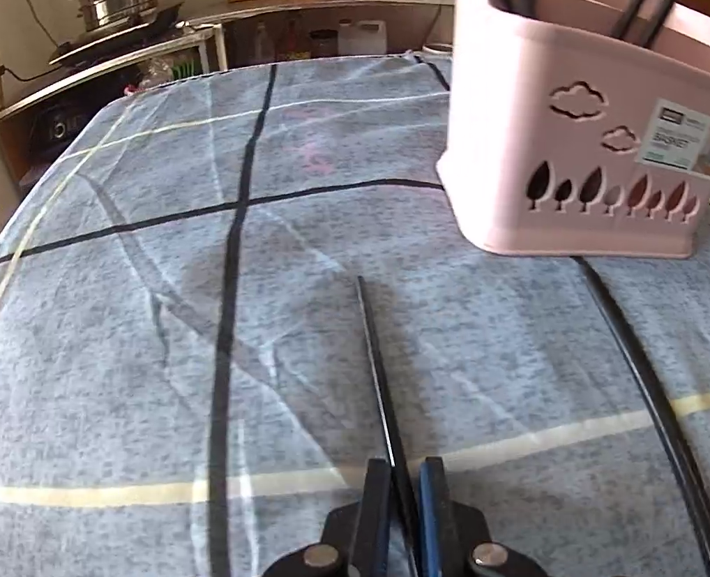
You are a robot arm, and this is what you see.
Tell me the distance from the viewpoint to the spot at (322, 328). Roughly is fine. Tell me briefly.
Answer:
From the lens, the spot at (322, 328) is about 6 in away.
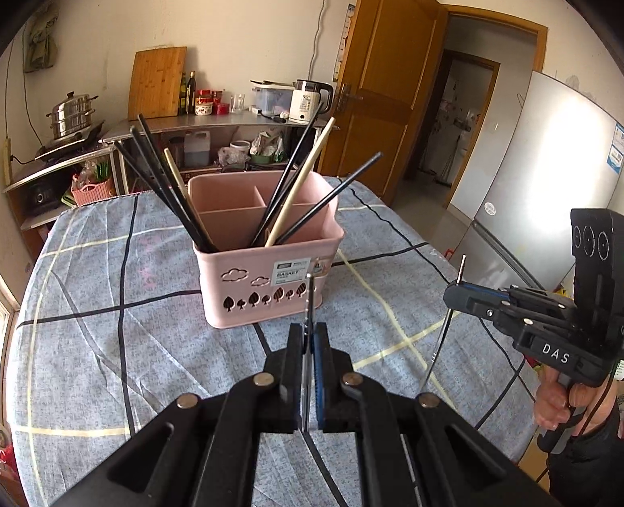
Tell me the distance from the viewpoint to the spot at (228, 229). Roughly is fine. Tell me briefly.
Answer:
From the lens, the spot at (228, 229) is about 9 in away.
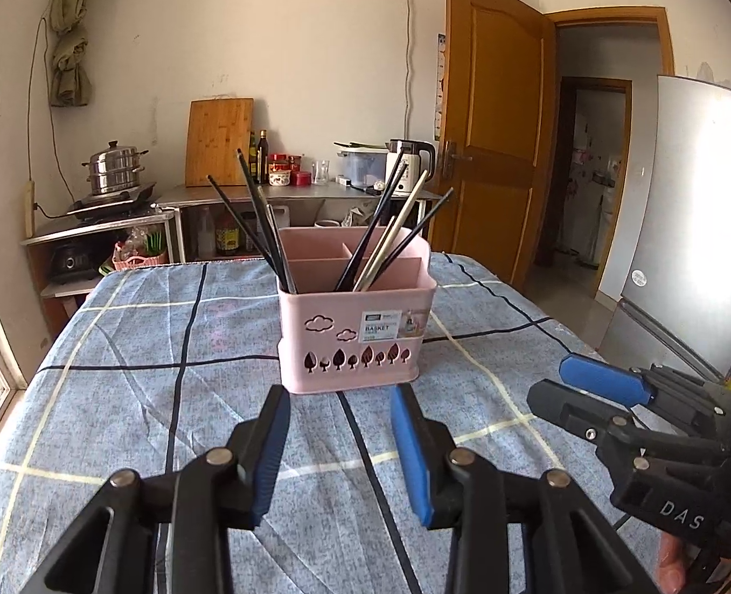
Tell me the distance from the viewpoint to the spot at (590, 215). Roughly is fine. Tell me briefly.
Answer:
From the lens, the spot at (590, 215) is about 127 in away.
